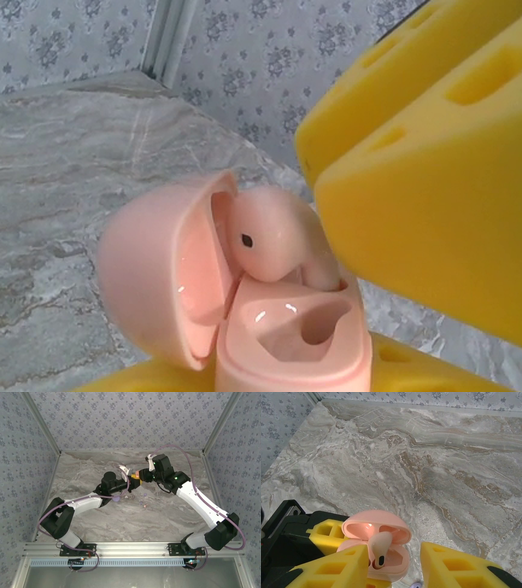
Work out which of the spot at (x=267, y=40) and the earbud at (x=271, y=238) is closer to the camera.
the earbud at (x=271, y=238)
How far does the camera sit from the spot at (x=63, y=181)?
45.7 cm
I'm trying to figure out how much farther back the spot at (x=141, y=65) is than the spot at (x=132, y=226). Any idea?
70.3 cm
Depth-wise, the spot at (x=100, y=18) or the spot at (x=18, y=199): which comes first?
the spot at (x=18, y=199)
How far from the camera would you say the spot at (x=437, y=338) is?
47.8 cm
